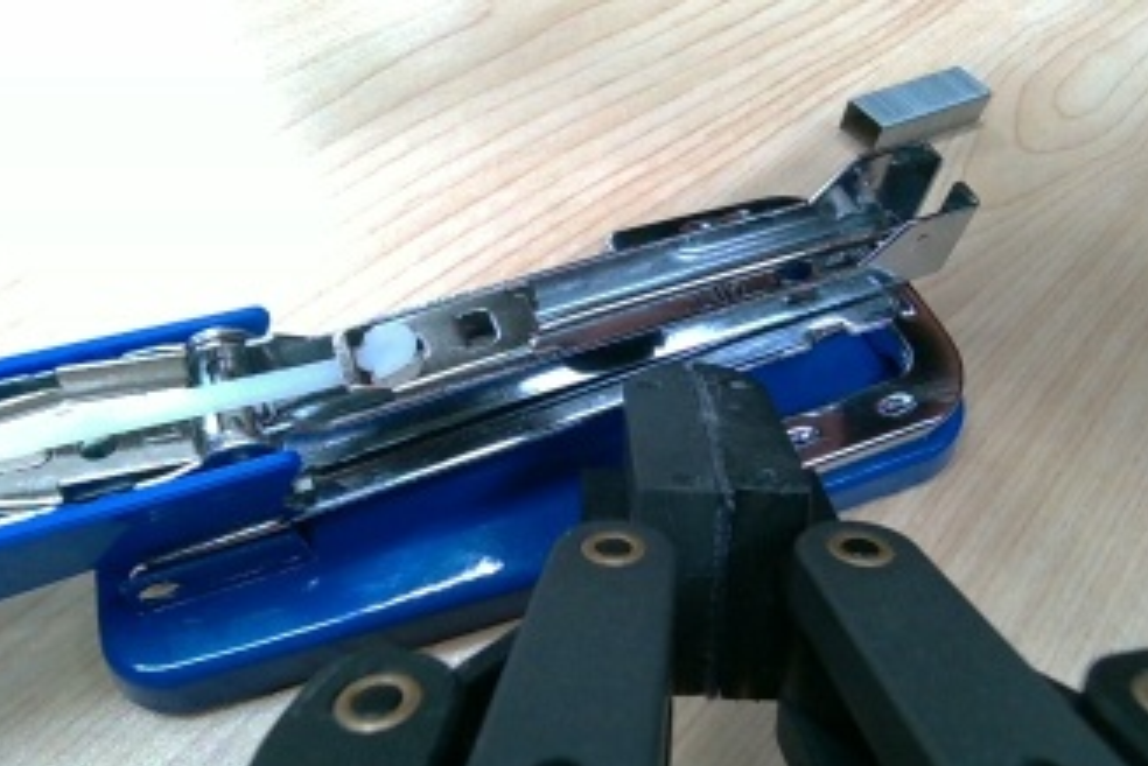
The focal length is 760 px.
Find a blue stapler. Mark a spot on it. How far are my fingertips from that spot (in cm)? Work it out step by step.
Where the fingertips would meet: pixel (681, 463), depth ≈ 11.2 cm
Blue stapler: pixel (306, 491), depth ≈ 9.7 cm
Forward = object depth − fingertip depth = 9.7 − 11.2 = -1.5 cm
Right of the fingertips ≈ -4.9 cm
Down from the fingertips ≈ 0.3 cm
Distance = √(forward² + right² + down²) = √((-1.5)² + (-4.9)² + 0.3²) = 5.1 cm
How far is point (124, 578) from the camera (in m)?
0.093
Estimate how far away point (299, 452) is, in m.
0.088
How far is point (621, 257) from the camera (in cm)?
11.0
